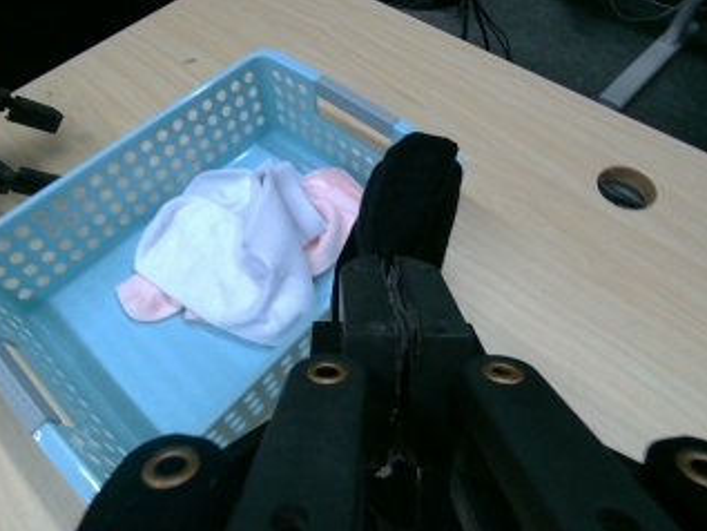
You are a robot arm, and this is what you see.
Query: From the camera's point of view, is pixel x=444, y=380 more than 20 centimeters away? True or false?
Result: false
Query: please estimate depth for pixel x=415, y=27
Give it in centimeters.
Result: 54.6 centimeters or so.
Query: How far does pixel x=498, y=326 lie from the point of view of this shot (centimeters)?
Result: Estimated at 35.8 centimeters.
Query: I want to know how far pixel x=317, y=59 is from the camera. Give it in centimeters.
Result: Its depth is about 52.2 centimeters.
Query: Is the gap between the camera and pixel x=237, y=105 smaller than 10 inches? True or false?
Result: false
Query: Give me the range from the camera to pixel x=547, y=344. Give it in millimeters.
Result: Pixel x=547, y=344 sits about 350 millimeters away.
